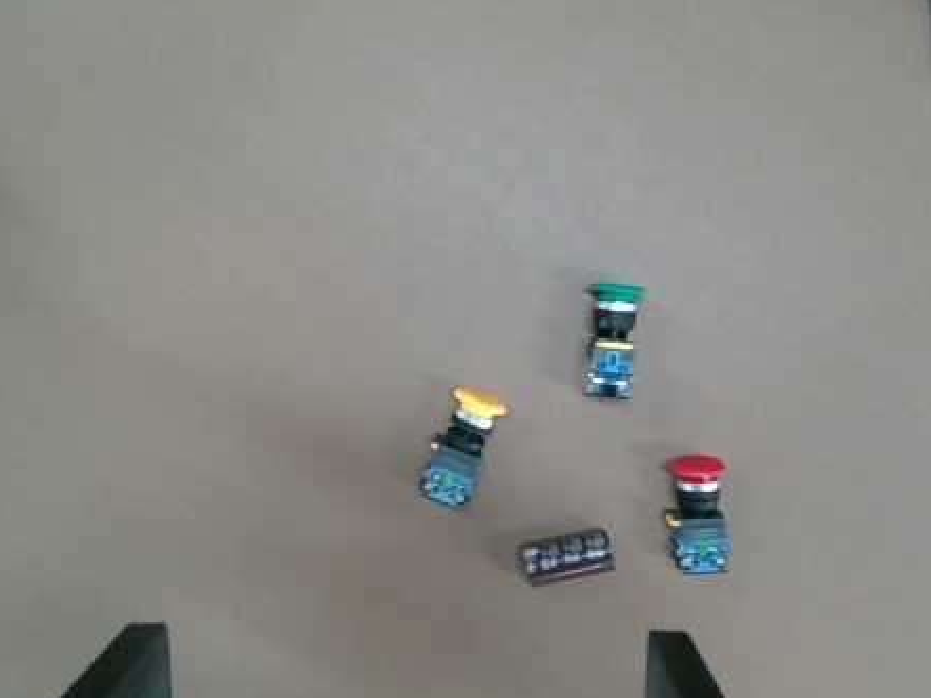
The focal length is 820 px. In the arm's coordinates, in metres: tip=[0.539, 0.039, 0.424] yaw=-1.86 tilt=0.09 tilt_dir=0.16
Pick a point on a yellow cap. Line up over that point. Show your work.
Yellow cap: pixel (476, 402)
Going straight down, the gripper lands at: (470, 418)
Error right in the picture ~ 0.004 m
Error up in the picture ~ 0.012 m
Picture right, in the arm's axes = (cos(yaw), sin(yaw)) = (cos(-1.86), sin(-1.86)) = (-0.285, -0.958)
Picture up, in the arm's axes = (-sin(yaw), cos(yaw)) = (0.958, -0.285)
Move = error right * picture right + error up * picture up = 0.004 * (-0.285, -0.958) + 0.012 * (0.958, -0.285) = (0.010, -0.007) m
New position = tip + move = (0.539, 0.039) + (0.010, -0.007) = (0.549, 0.032) m
Length of the move = sqrt(0.010**2 + (-0.007)**2) = 0.012 m
Lined up to begin with (within 0.02 m)? 0.012 < 0.02, so yes
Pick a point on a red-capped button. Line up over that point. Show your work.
Red-capped button: pixel (686, 467)
Going straight down, the gripper lands at: (470, 418)
Error right in the picture ~ 0.150 m
Error up in the picture ~ -0.037 m
Picture right, in the arm's axes = (cos(yaw), sin(yaw)) = (cos(-1.86), sin(-1.86)) = (-0.285, -0.958)
Picture up, in the arm's axes = (-sin(yaw), cos(yaw)) = (0.958, -0.285)
Move = error right * picture right + error up * picture up = 0.150 * (-0.285, -0.958) + (-0.037) * (0.958, -0.285) = (-0.078, -0.133) m
New position = tip + move = (0.539, 0.039) + (-0.078, -0.133) = (0.461, -0.094) m
Length of the move = sqrt((-0.078)**2 + (-0.133)**2) = 0.154 m
Lined up to begin with (within 0.02 m)? 0.154 >= 0.02, so no
